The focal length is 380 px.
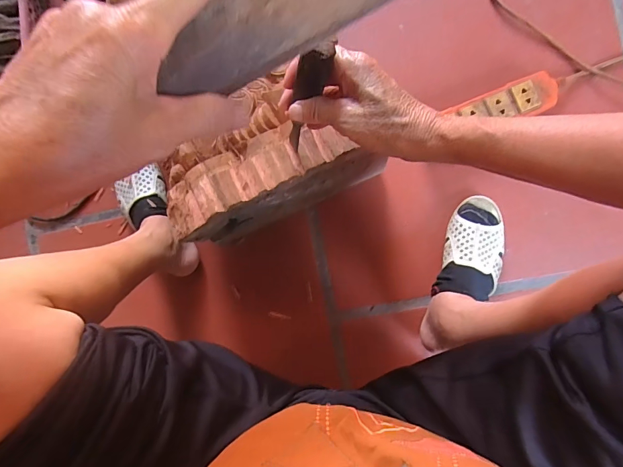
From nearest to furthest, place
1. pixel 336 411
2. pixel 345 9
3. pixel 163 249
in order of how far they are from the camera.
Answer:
pixel 345 9 → pixel 336 411 → pixel 163 249

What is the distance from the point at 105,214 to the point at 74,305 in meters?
0.416

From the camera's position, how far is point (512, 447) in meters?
0.294

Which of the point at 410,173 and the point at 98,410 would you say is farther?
the point at 410,173

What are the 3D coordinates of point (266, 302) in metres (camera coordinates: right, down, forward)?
(-0.077, 0.117, 0.648)

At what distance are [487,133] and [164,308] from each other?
22.61 inches

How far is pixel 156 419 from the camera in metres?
0.307

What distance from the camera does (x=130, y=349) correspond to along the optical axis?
316 mm

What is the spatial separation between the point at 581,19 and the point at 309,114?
21.43 inches

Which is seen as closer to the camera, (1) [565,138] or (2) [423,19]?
(1) [565,138]

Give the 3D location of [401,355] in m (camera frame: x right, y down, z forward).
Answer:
(0.145, 0.199, 0.620)

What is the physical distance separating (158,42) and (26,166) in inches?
2.85

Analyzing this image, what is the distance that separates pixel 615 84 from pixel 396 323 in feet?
1.630

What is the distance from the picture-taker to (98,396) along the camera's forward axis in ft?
0.899

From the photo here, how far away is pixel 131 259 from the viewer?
46.2 centimetres

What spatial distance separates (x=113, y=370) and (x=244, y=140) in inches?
10.56

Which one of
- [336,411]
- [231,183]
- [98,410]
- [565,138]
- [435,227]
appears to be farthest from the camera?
[435,227]

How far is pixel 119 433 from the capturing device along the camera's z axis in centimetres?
28.3

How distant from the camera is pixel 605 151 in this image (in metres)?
0.227

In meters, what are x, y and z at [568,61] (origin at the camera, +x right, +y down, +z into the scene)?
(0.395, -0.264, 0.592)

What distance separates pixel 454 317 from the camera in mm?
509

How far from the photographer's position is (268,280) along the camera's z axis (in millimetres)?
647
